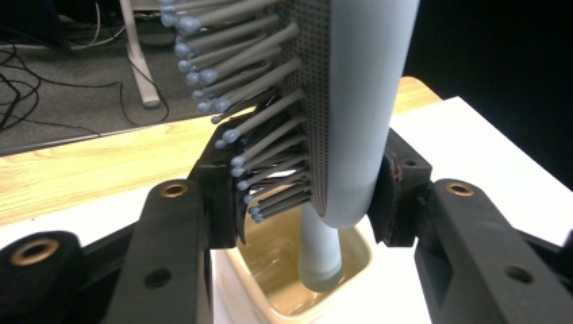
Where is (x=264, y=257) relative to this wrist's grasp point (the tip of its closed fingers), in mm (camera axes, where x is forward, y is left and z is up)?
(155, 25, -90)

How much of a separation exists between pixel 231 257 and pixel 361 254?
0.256ft

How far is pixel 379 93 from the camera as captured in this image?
68 mm

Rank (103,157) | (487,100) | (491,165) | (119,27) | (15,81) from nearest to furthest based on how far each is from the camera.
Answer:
1. (103,157)
2. (491,165)
3. (487,100)
4. (15,81)
5. (119,27)

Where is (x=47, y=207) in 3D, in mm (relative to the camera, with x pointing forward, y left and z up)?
(277, 228, -43)

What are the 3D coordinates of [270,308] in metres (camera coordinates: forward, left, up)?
(0.142, 0.008, -0.071)

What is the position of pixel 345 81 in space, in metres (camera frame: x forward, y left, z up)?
(0.066, -0.013, 0.018)

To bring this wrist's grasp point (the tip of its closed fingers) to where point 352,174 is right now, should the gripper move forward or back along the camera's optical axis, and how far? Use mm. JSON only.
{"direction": "back", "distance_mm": 24}

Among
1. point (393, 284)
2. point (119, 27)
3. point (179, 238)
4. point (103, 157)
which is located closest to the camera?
point (179, 238)

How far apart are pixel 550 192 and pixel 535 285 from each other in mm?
472

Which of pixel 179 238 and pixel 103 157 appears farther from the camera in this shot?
pixel 103 157

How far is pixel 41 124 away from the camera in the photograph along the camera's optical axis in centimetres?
112.4

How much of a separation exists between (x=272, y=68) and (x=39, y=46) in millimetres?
1833

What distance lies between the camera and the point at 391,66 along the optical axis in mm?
64

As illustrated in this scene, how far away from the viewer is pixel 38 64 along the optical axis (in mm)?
1327

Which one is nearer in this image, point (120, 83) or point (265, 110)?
point (265, 110)

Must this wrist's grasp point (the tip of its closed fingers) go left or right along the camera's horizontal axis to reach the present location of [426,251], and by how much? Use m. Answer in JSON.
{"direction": "right", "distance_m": 0.034}

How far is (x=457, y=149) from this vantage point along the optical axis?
420 mm

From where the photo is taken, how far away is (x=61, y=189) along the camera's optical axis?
11.45 inches

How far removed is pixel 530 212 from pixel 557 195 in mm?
70

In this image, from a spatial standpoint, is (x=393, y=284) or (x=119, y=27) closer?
(x=393, y=284)

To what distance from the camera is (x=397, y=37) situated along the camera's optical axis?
59 millimetres

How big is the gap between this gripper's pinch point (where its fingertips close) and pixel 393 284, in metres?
0.227

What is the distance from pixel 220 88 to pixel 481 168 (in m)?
0.437

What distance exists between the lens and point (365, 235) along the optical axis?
178mm

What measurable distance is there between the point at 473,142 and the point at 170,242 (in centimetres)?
48.5

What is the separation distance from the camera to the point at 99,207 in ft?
0.879
